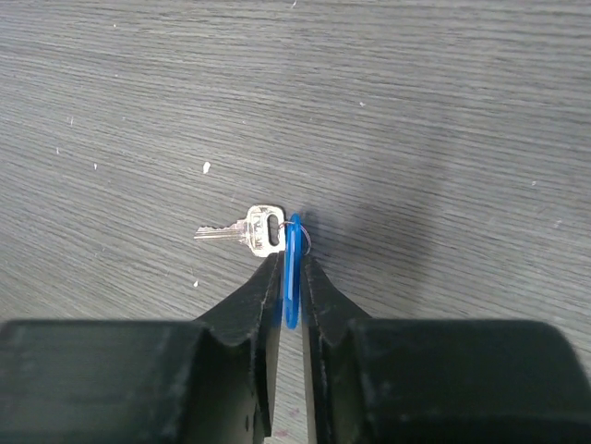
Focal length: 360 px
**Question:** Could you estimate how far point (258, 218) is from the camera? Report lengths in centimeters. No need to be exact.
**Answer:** Around 17 centimeters.

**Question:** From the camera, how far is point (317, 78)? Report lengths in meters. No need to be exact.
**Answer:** Around 0.15 meters.

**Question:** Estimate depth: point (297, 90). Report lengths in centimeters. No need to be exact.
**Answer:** Around 16 centimeters.

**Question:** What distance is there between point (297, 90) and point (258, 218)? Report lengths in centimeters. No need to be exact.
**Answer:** Around 6 centimeters.

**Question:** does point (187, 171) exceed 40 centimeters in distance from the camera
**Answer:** No.

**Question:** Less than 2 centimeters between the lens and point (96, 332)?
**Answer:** No.

